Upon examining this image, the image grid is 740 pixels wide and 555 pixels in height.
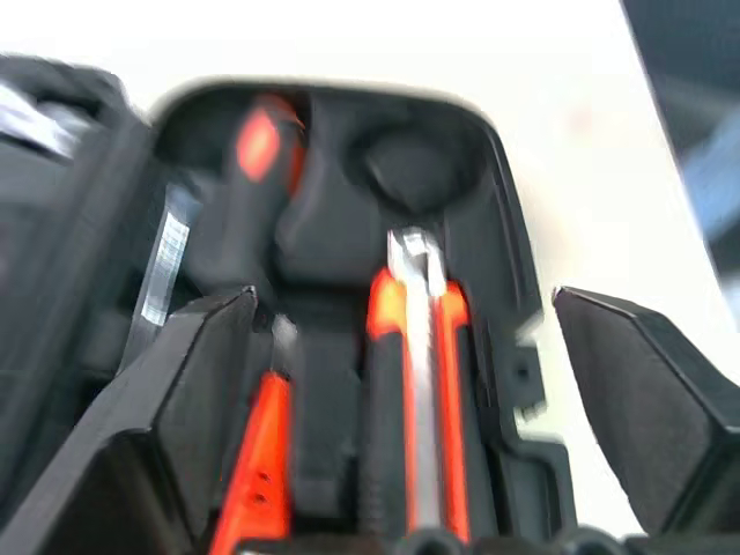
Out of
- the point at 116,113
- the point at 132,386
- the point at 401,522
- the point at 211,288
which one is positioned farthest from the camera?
the point at 116,113

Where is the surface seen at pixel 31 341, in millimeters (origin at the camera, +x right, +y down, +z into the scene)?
(-91, 16, 122)

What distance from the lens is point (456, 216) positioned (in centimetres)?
16.2

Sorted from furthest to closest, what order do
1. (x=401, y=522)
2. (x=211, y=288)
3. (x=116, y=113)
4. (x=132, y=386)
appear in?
(x=116, y=113), (x=211, y=288), (x=401, y=522), (x=132, y=386)

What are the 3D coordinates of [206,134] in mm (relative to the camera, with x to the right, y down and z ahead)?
(-63, -57, 176)

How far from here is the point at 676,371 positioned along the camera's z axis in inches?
2.56

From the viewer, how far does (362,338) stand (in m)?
0.141

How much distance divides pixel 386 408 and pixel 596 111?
0.192 meters

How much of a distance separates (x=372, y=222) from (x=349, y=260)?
0.017 m

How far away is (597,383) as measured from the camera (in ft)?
0.280

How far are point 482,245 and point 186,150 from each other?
0.375 feet

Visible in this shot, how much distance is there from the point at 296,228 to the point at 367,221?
2.4 centimetres

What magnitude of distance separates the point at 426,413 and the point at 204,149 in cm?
12.7

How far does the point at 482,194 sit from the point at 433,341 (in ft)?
0.211

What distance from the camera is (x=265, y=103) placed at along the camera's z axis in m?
0.182

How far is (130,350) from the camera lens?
0.129 m

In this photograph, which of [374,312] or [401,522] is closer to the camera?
[401,522]

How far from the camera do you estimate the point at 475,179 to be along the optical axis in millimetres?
173

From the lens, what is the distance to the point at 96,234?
141 mm

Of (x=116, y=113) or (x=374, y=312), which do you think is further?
(x=116, y=113)

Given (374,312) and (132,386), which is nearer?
(132,386)

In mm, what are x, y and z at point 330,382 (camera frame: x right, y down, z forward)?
(-11, 28, 126)

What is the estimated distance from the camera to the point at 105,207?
0.480 ft
